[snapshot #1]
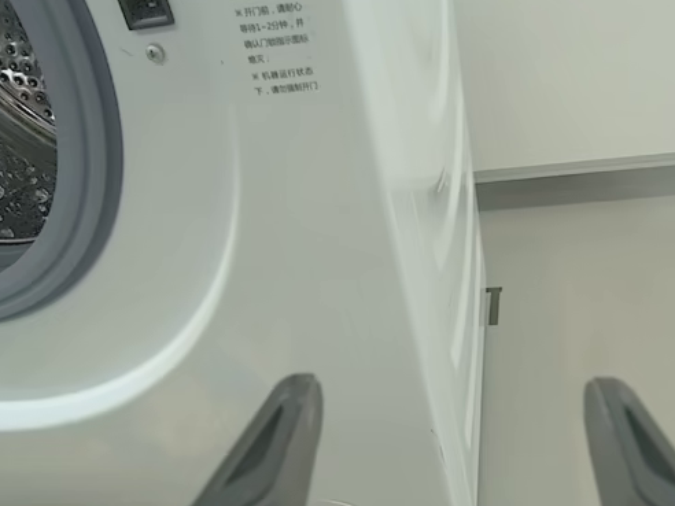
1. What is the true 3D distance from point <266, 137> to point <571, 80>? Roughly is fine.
approx. 68 cm
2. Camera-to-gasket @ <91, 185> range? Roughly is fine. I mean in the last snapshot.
approx. 36 cm
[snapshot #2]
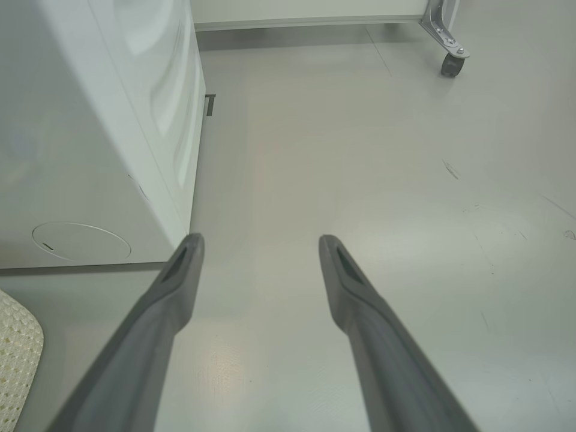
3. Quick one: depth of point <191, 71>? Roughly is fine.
approx. 47 cm
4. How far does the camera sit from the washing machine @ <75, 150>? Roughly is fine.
approx. 20 cm
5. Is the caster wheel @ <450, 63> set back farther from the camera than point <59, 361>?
yes
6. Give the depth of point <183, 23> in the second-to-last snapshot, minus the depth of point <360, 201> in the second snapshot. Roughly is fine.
-18 cm
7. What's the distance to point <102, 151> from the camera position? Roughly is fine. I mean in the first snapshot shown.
approx. 35 cm
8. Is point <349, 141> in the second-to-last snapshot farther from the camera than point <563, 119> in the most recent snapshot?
no
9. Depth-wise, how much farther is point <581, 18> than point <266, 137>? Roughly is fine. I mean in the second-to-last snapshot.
approx. 52 cm
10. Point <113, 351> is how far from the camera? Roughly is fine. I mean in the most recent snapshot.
approx. 6 cm
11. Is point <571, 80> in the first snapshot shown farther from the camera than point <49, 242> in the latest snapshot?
yes
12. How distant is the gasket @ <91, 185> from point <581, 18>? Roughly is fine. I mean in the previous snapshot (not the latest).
approx. 68 cm
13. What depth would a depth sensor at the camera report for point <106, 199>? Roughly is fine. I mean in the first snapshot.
approx. 37 cm
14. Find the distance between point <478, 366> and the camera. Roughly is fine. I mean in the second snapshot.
approx. 36 cm
